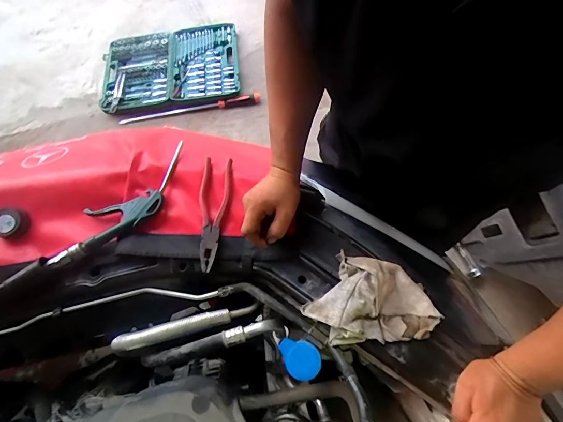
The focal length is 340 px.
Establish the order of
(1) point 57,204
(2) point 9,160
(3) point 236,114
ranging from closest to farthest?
(1) point 57,204 → (2) point 9,160 → (3) point 236,114

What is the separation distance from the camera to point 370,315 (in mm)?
463

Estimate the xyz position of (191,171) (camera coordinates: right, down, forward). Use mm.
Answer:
(-162, -72, 610)

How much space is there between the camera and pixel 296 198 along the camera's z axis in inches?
20.23

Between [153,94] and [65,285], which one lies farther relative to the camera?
[153,94]

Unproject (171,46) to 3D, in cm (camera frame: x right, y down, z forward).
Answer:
(-55.5, -82.5, 169.3)

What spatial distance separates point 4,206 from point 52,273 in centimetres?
14.4

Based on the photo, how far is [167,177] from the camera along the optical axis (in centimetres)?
58.2

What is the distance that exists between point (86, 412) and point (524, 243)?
4.136ft

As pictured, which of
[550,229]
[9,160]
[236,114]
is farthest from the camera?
[236,114]

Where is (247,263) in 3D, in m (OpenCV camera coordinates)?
(-0.056, 0.085, 0.549)

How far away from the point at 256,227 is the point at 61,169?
0.415 metres

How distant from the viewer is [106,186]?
1.958 ft

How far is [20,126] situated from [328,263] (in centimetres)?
175.2

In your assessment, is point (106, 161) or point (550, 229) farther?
point (550, 229)

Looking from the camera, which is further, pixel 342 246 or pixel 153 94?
pixel 153 94

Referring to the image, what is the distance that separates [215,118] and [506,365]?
4.670ft

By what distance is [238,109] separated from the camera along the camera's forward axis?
1.546 m

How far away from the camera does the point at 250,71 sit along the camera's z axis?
1.596m

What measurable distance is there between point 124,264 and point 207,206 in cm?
16.3

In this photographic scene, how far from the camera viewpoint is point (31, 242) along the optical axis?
58.5 cm

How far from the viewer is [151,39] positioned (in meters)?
1.742

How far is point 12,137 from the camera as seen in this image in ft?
5.271
